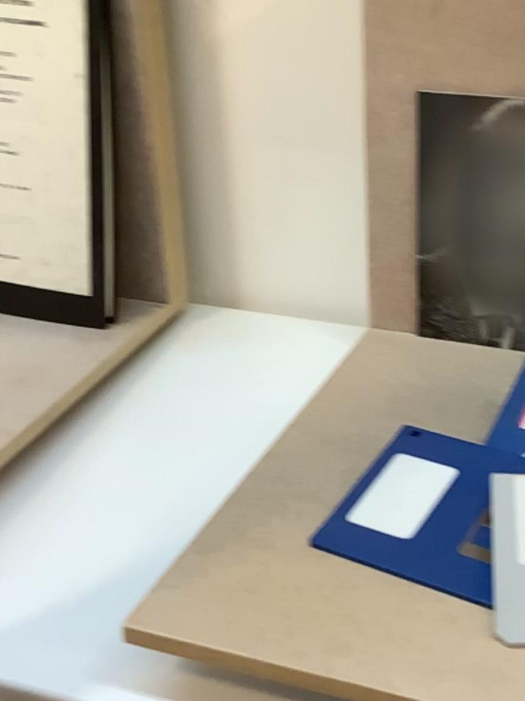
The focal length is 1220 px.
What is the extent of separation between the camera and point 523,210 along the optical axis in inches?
26.2

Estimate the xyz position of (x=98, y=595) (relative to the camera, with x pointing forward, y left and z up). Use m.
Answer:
(0.58, 0.08, -0.11)

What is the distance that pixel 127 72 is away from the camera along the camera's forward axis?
72 cm

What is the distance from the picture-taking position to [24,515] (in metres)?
0.64

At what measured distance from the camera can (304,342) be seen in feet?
2.48

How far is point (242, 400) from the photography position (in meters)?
0.71

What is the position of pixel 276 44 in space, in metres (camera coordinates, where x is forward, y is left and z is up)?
(0.73, -0.01, 0.18)

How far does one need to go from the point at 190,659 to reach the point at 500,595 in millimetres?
131

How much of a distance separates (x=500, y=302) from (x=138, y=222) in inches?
9.0

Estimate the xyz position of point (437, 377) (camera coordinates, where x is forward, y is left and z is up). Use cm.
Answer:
(68, -10, -1)

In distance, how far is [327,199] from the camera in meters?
0.77

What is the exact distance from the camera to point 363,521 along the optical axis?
1.80ft

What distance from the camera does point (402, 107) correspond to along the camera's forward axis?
0.67 m

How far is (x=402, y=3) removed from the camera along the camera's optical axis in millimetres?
643
